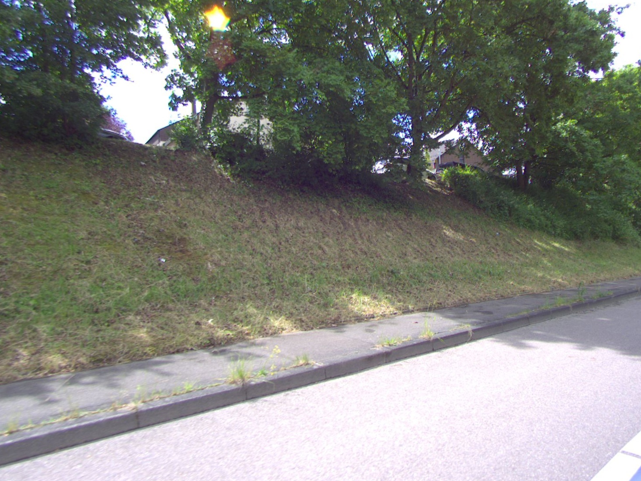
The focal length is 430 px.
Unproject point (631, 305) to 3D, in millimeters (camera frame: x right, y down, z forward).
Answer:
(7199, 1455, 10099)

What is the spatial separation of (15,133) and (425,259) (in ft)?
34.9

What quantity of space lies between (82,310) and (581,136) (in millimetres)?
22030

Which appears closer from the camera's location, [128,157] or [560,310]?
[560,310]

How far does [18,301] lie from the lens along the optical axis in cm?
554

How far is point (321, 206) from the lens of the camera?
1306 cm

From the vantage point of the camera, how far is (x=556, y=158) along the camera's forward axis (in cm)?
2631

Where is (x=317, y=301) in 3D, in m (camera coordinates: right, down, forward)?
(-0.05, 1.07, 7.82)

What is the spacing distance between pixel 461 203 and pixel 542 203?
586 centimetres

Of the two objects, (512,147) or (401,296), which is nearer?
(401,296)

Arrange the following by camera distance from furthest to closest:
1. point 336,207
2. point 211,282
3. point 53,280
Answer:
point 336,207
point 211,282
point 53,280

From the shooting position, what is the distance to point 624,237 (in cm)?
2441

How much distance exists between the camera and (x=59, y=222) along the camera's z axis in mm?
7619

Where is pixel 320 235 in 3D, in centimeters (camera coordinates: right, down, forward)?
(-1, -14, 1107)

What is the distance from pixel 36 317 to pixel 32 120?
690cm

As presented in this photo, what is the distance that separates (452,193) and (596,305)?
1105 cm

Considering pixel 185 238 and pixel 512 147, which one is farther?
pixel 512 147

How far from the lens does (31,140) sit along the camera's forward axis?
33.5 feet

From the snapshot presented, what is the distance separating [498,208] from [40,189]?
18.0 meters

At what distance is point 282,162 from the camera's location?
13.7 meters

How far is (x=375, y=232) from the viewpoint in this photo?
12.5 m

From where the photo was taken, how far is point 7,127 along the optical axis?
33.1ft

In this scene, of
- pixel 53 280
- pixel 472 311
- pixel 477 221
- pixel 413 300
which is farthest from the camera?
pixel 477 221
